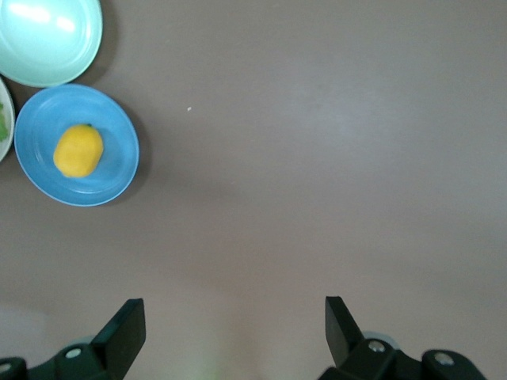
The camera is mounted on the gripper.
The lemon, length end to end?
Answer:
About 8.6 centimetres
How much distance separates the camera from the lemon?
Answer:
About 46.4 centimetres
